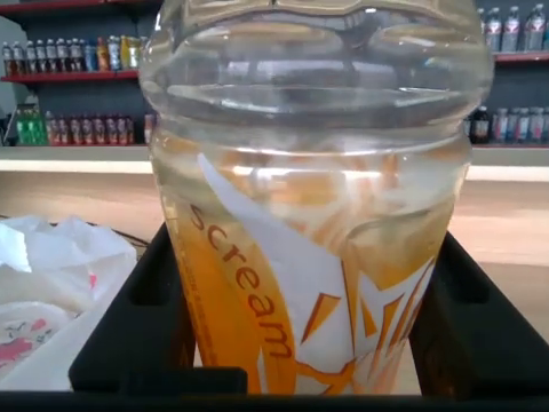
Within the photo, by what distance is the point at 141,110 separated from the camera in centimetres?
211.3

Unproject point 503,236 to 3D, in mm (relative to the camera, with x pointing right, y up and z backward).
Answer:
(323, -43, -525)

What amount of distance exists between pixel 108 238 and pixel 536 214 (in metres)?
0.545

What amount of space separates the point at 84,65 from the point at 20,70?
34.2 centimetres

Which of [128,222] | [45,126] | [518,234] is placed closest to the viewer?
[518,234]

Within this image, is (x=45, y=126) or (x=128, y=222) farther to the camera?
(x=45, y=126)

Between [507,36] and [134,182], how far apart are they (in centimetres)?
175.9

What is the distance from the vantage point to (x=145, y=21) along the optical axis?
2023 millimetres

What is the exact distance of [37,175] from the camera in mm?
675

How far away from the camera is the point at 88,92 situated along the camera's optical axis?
2.124 meters

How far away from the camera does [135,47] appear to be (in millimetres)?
1884

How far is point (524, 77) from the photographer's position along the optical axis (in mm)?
1775

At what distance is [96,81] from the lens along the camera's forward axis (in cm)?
208.9

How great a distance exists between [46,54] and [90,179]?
5.583ft

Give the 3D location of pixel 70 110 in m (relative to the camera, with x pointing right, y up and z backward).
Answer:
(-1.213, 0.569, -2.187)

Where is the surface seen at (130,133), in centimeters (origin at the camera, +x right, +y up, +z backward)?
(-77.1, 39.1, -198.9)

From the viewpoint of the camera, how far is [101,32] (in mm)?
2115

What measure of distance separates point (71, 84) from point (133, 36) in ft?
1.478

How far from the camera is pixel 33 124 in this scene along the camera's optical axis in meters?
1.995

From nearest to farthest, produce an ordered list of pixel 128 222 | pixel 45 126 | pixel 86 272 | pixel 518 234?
pixel 86 272 → pixel 518 234 → pixel 128 222 → pixel 45 126

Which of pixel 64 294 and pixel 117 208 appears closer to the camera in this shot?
pixel 64 294

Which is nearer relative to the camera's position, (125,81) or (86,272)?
(86,272)

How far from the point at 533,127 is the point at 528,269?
1481 millimetres
